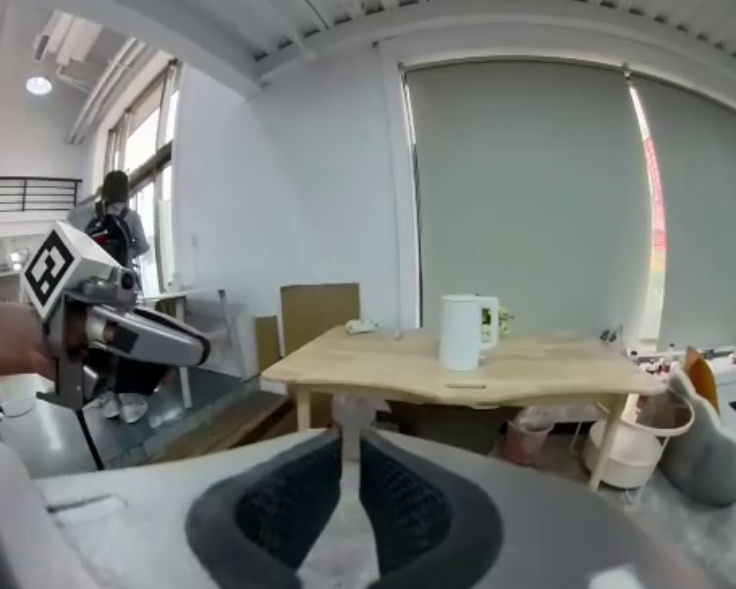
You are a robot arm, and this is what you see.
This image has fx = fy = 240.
| the spot at (162, 193) z distance from camera | 2.54 metres. |
| depth to the spot at (156, 455) | 0.88 metres. |
| depth reading for the spot at (479, 259) | 1.50 metres. |
| depth to the spot at (277, 94) | 1.57 metres. |
| spatial distance the spot at (156, 455) to the spot at (387, 101) | 2.52 metres. |
| lens-to-spot at (401, 248) distance | 1.45 metres. |
| spatial distance the spot at (452, 271) to the spot at (479, 259) | 0.19 metres. |
| the spot at (387, 101) depth | 1.36 metres. |
